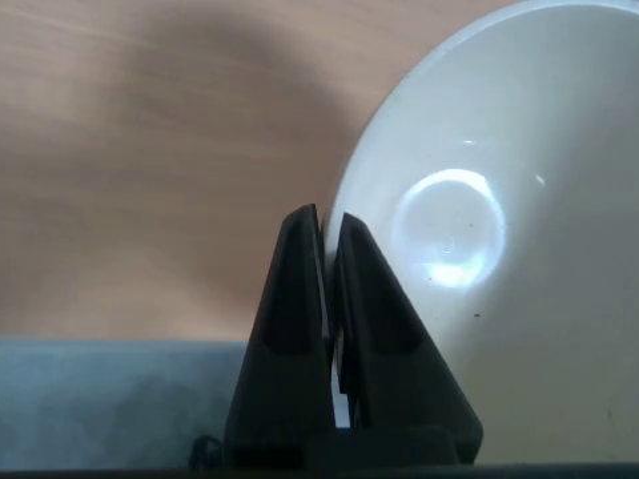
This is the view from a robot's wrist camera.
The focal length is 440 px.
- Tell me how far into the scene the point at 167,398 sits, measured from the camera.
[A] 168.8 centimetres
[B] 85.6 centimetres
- B
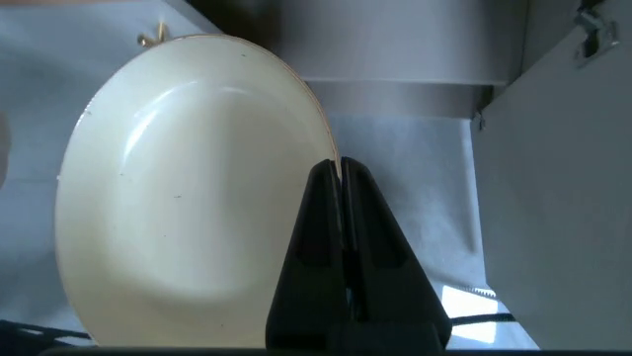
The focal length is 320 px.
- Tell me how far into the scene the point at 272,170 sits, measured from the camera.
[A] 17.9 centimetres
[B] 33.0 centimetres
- A
